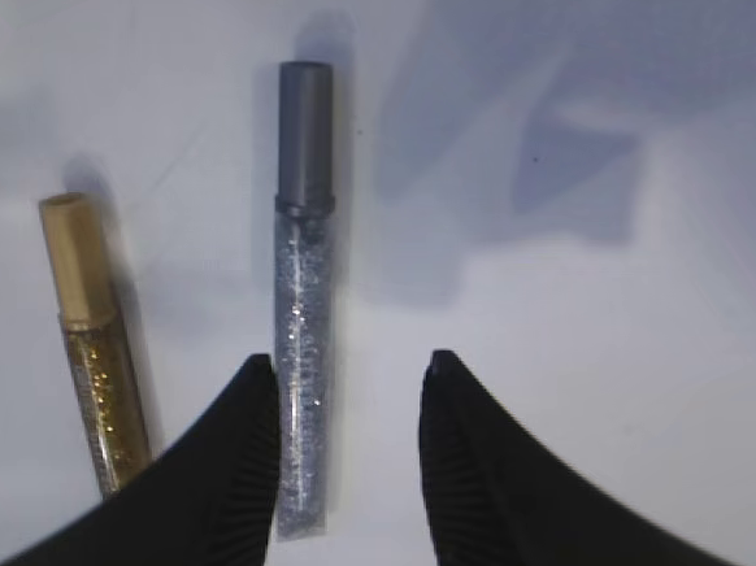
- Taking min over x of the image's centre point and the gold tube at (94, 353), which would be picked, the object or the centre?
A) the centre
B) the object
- B)
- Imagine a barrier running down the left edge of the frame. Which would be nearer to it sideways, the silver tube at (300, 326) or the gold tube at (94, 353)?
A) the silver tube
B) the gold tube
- B)
